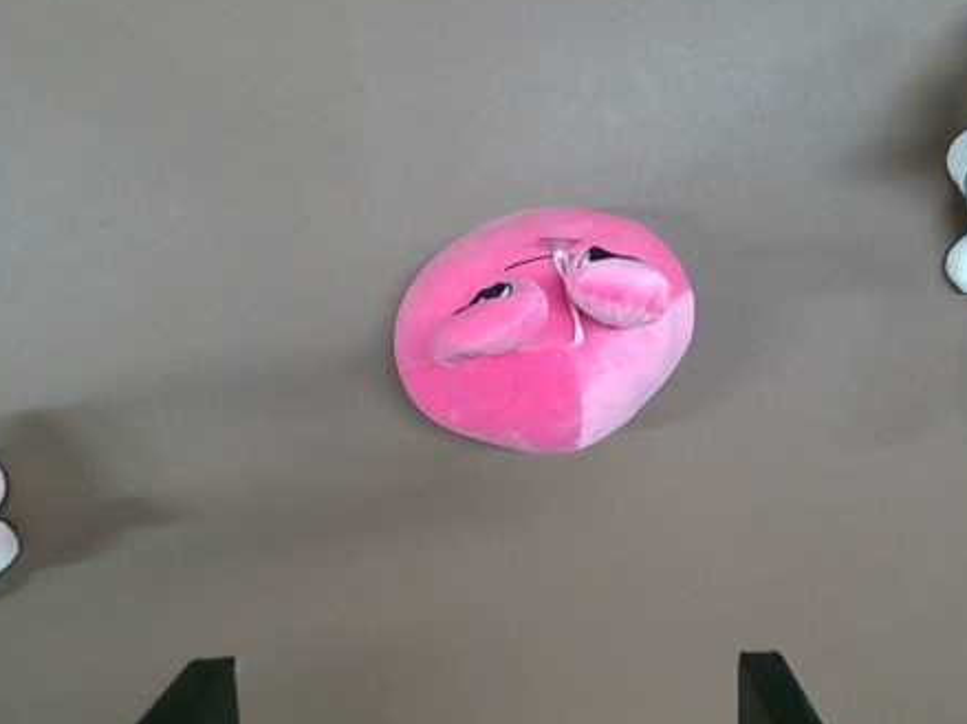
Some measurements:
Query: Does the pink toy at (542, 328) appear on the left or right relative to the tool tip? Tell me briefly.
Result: To reach the pink toy at (542, 328), the hand has to go right.
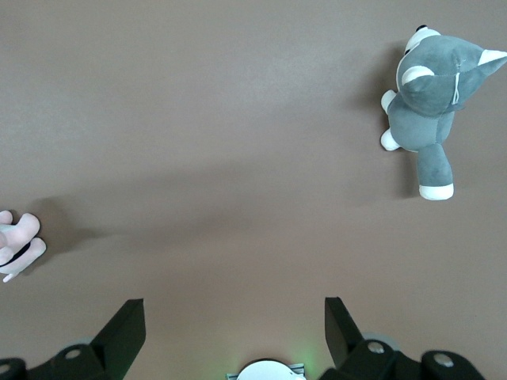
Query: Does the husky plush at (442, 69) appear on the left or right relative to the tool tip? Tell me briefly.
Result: To reach the husky plush at (442, 69), the hand has to go right.
